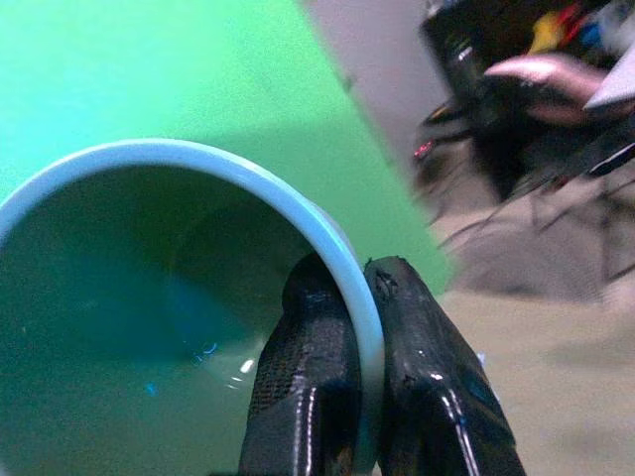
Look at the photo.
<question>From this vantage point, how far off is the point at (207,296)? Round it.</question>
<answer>It's roughly 0.13 meters from the lens.</answer>
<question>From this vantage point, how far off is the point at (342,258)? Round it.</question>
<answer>It's roughly 0.06 meters from the lens.</answer>
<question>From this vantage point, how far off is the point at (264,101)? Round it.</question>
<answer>It's roughly 0.36 meters from the lens.</answer>
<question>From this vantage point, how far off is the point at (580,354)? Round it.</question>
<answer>It's roughly 0.36 meters from the lens.</answer>
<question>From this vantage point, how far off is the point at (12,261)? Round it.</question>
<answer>It's roughly 0.07 meters from the lens.</answer>
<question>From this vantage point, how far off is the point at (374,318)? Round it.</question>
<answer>It's roughly 0.06 meters from the lens.</answer>
